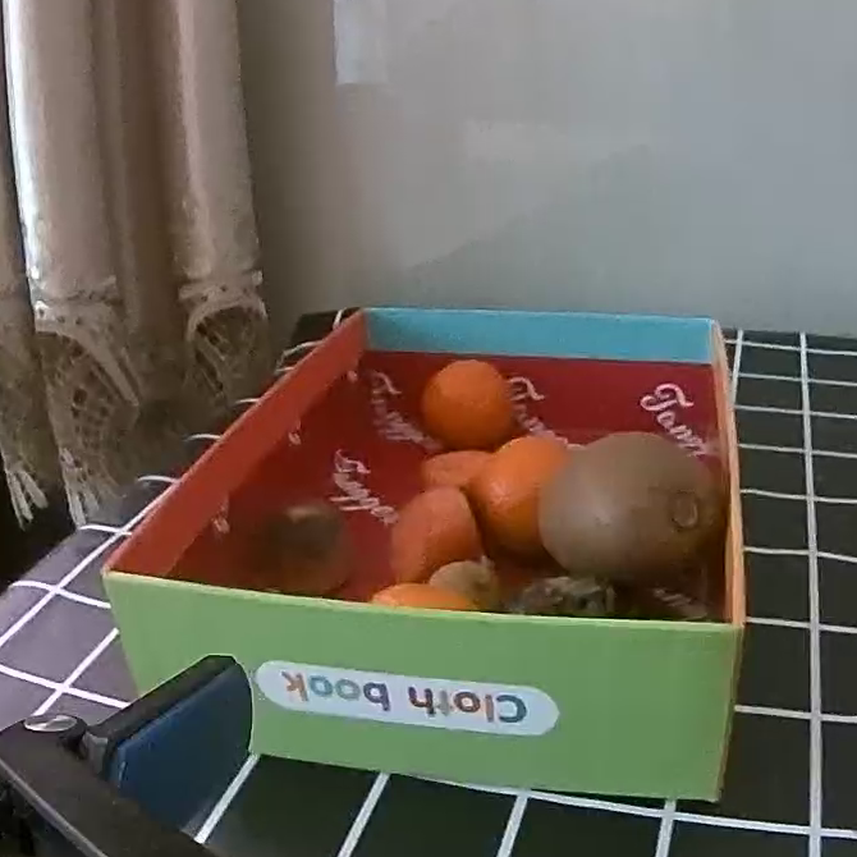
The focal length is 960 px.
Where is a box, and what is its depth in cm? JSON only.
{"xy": [441, 692], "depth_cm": 21.9}
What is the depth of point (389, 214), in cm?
65.8
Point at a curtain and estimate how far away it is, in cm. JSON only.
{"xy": [109, 65], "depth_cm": 55.7}
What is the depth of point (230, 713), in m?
0.120
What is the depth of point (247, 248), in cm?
64.1
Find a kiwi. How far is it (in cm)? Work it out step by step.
Pixel: (633, 507)
Edges: (614, 586), (648, 432)
Apparent size = sqrt((648 - 614)^2 + (586 - 432)^2) = 158 px
Real size ≈ 4.7 cm
Distance = focal length * real size / apparent size = 960 * 4.7 / 158 = 28.6 cm
